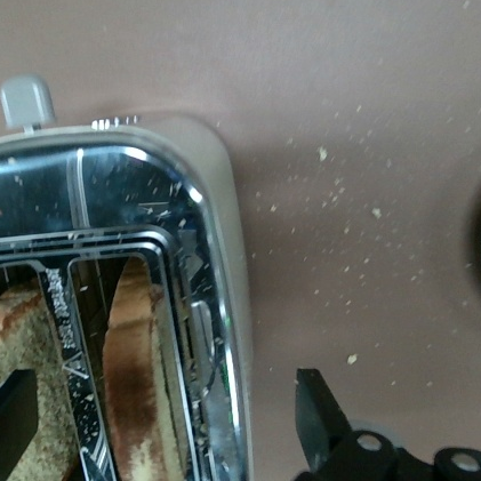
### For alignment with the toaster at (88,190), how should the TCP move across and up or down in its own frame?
Aligning the claw with the toaster at (88,190) in the gripper's own frame takes 1.4 inches to the left and 2.7 inches up.

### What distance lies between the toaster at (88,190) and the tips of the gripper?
The fingertips are 3.3 inches from the toaster at (88,190).

